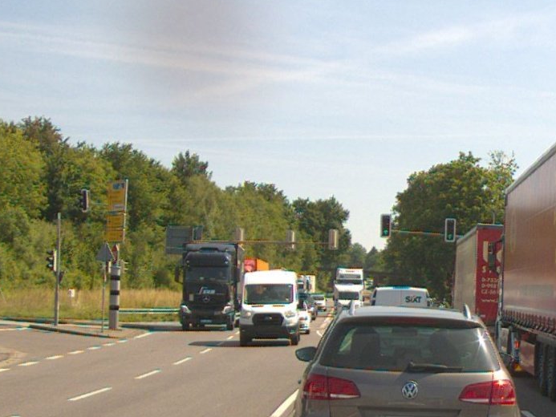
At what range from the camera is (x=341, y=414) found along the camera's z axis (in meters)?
8.96

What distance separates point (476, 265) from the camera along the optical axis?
41.8 meters

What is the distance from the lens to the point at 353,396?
8.89 meters

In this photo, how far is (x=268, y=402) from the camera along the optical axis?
19358 millimetres

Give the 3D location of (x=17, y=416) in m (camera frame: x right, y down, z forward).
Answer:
(-3.49, 2.68, 17.82)

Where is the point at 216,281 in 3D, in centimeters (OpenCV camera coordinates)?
(-282, 321, 6067)

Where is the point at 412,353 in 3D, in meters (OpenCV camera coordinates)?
(0.94, 0.97, 9.02)

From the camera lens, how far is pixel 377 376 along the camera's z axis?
8.97m

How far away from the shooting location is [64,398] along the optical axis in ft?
70.1

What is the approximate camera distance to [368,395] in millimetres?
8956

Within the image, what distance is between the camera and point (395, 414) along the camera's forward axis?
892 cm

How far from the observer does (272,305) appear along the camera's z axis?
44.6 meters
